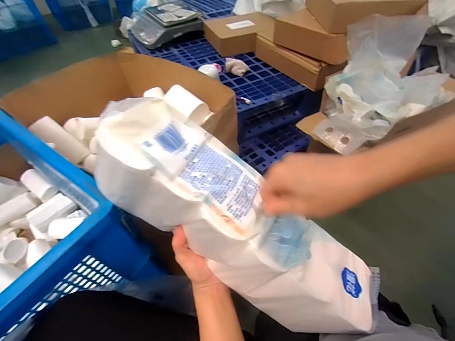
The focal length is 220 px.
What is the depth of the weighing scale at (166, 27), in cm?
119.0
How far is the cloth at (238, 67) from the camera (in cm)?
90.4
